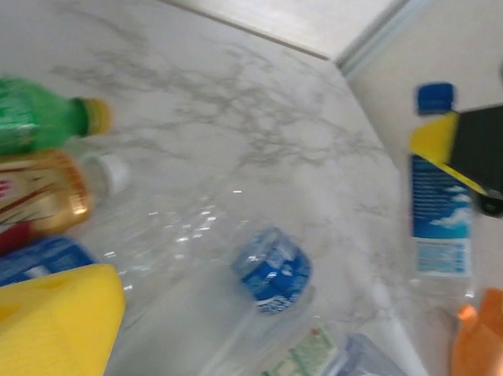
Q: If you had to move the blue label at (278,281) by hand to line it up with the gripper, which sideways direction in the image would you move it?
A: Right.
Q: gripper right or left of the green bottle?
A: Right.
